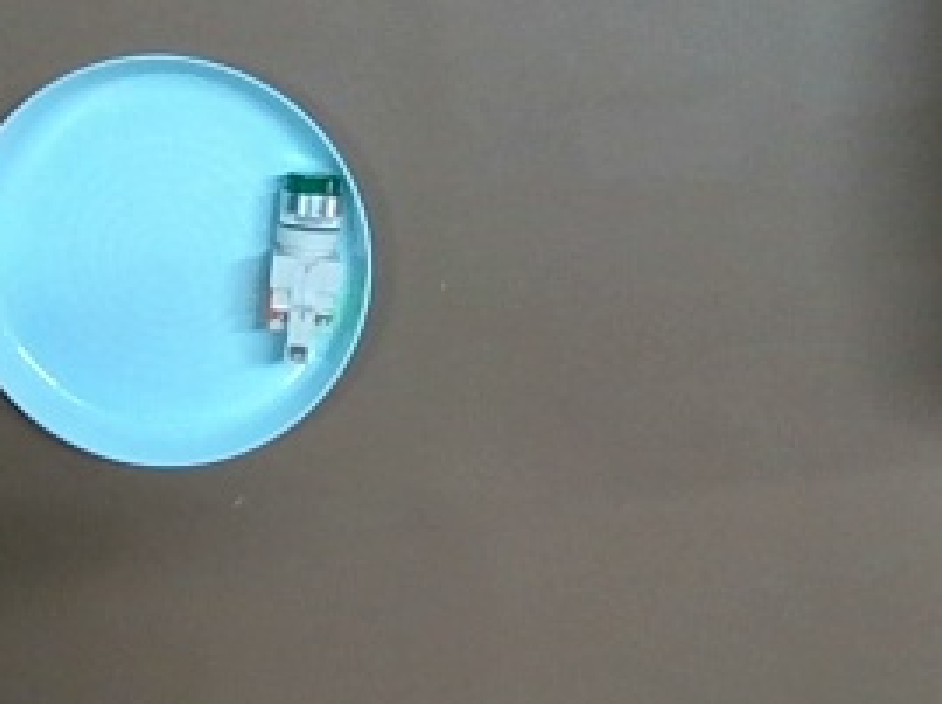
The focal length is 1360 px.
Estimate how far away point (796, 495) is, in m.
0.639
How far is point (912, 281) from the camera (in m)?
0.615
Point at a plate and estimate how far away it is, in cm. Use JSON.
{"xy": [117, 204], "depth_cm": 60.8}
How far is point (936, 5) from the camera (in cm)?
58.7
